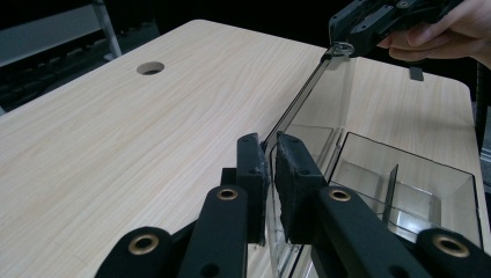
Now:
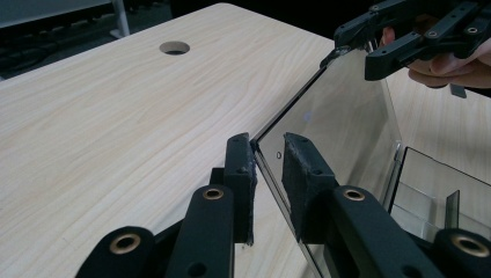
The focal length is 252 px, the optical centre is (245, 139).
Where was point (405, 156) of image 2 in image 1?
[346, 140]
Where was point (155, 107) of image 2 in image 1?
[133, 123]
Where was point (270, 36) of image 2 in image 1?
[239, 46]
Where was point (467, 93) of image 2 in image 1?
[424, 76]
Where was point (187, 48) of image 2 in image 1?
[161, 66]
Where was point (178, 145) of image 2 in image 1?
[153, 154]
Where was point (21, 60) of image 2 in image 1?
[23, 94]
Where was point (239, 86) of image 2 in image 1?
[208, 96]
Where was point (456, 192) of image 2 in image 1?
[395, 166]
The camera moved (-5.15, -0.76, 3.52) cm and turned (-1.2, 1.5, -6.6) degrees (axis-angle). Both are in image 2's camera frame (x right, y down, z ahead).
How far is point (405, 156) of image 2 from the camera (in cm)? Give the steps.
Match in image 1: (346, 140)
Lens distortion: small
Corrected for the turn = (346, 140) rotated by (1.2, -1.5, 6.6) degrees = (338, 146)
Disparity in x = 338 - 405 = -67 px
Pixels from centre = 338 - 245 = 93 px
Depth = (focal length · move right - pixels from centre · move ahead) / disparity = (252 · (-5.15) - 93 · 3.52) / (-67) = (-1297.8 - 327.36) / (-67) = -1625.16 / (-67) = 24.3 cm
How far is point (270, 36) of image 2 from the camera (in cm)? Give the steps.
Match in image 1: (239, 46)
Lens distortion: small
Corrected for the turn = (239, 46) rotated by (1.2, -1.5, 6.6) degrees = (243, 39)
Disparity in x = 243 - 270 = -27 px
Pixels from centre = 243 - 245 = -2 px
Depth = (focal length · move right - pixels from centre · move ahead) / disparity = (252 · (-5.15) - (-2) · 3.52) / (-27) = (-1297.8 - (-7.04)) / (-27) = -1290.76 / (-27) = 47.8 cm
